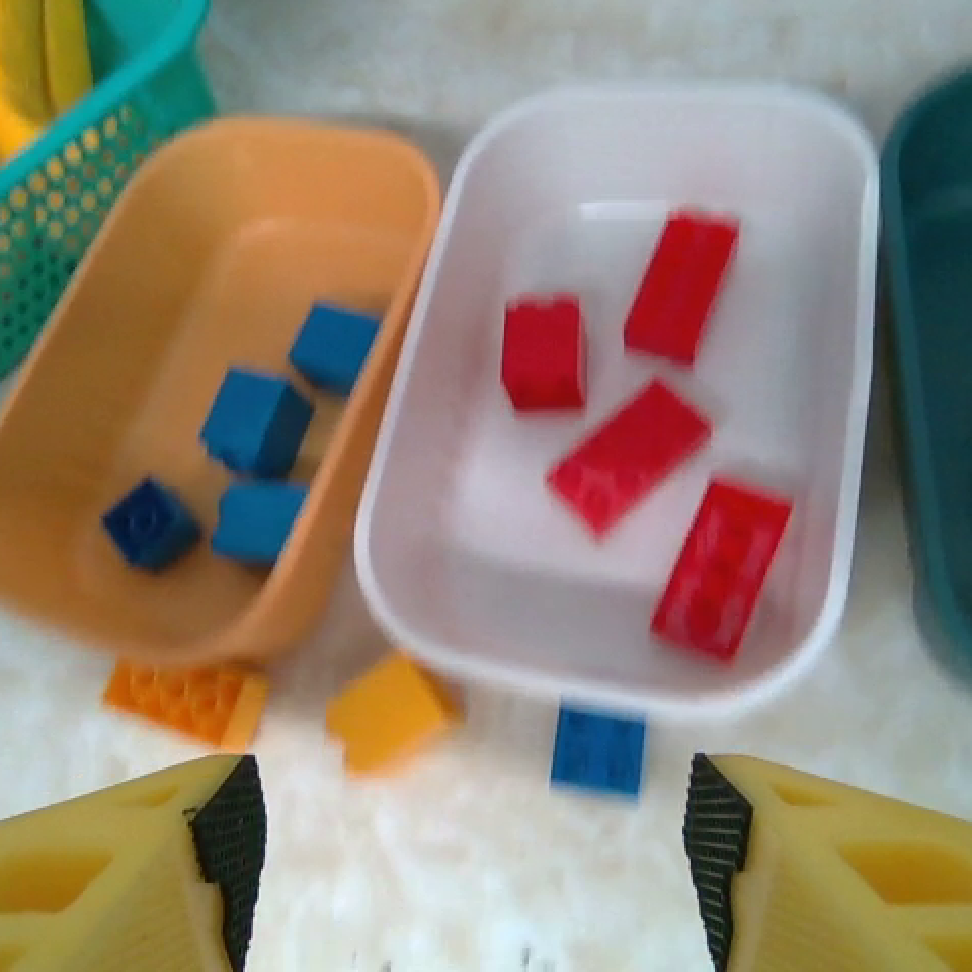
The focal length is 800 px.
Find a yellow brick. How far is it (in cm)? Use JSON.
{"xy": [389, 709], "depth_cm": 29.4}
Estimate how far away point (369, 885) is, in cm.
30.4
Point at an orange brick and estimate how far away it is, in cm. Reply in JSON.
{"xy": [189, 699], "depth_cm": 32.6}
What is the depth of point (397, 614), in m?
0.28
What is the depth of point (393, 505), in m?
0.30
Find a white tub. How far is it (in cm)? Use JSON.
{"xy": [831, 436], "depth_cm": 27.3}
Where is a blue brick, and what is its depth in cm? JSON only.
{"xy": [598, 748], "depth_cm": 28.4}
